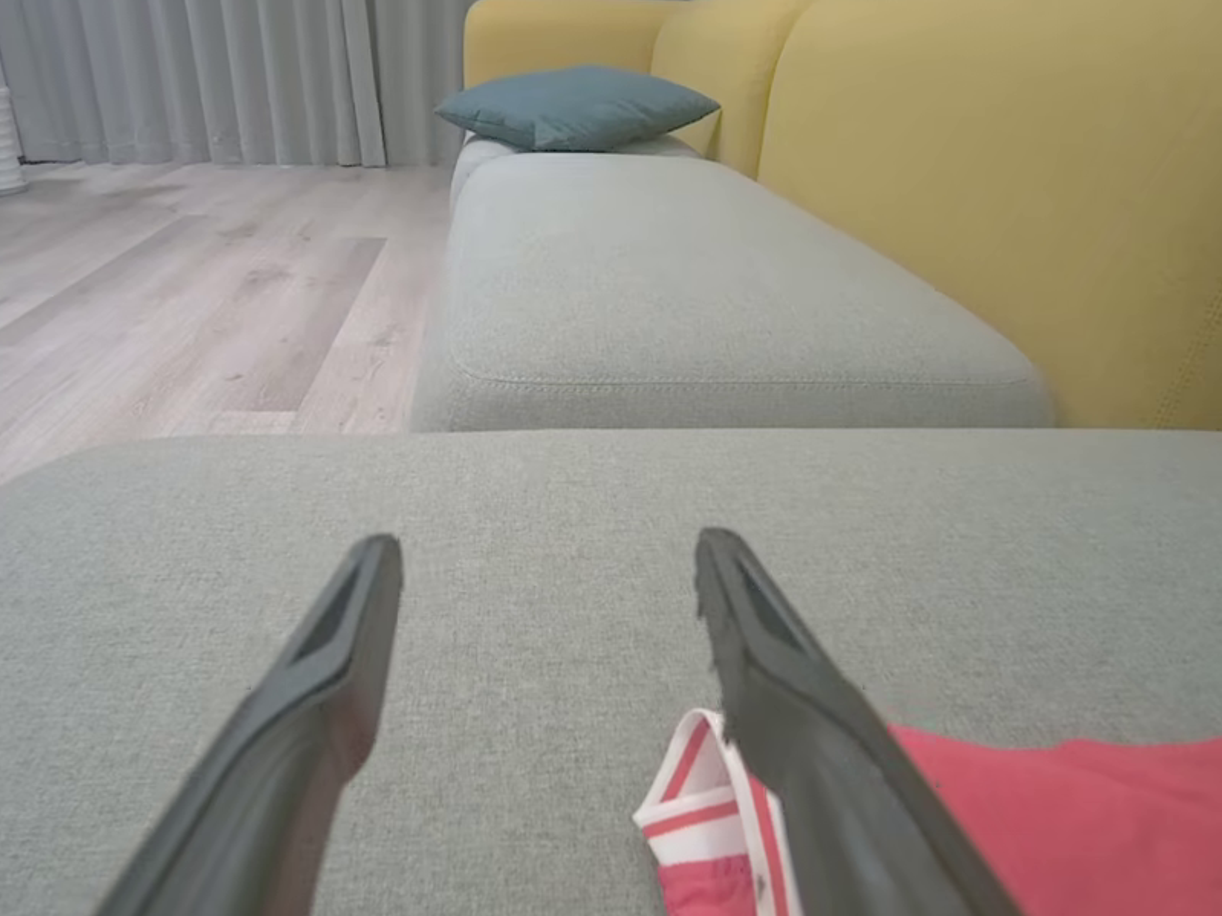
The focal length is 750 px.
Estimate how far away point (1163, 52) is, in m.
0.585
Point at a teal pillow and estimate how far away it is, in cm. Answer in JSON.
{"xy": [577, 106], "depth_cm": 155.8}
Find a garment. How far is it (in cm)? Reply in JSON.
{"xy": [1172, 869], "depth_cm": 15.8}
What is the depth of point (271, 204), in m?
2.689
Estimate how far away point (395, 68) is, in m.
3.315
